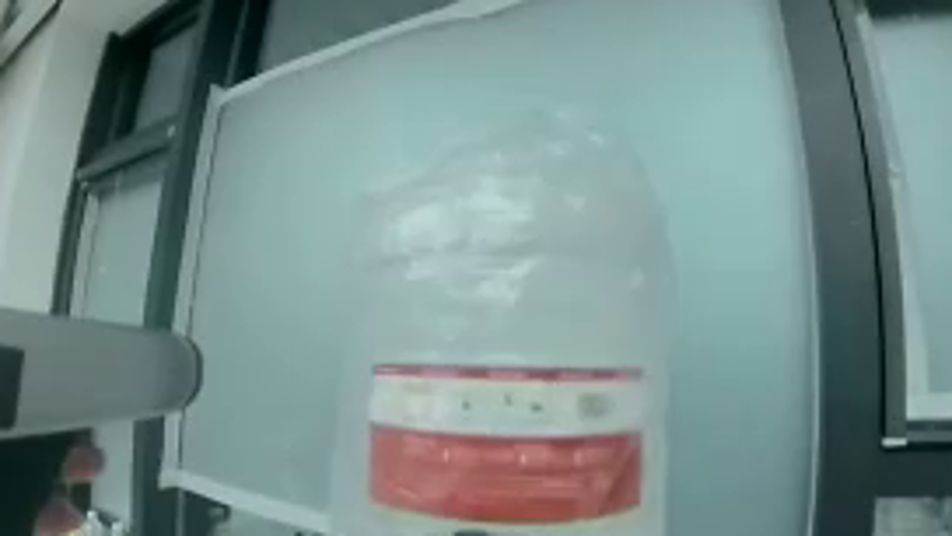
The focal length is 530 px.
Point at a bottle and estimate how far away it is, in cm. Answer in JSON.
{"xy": [509, 334], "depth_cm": 32.1}
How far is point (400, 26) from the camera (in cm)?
122.6
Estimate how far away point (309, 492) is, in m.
1.153
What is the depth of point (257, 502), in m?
1.223
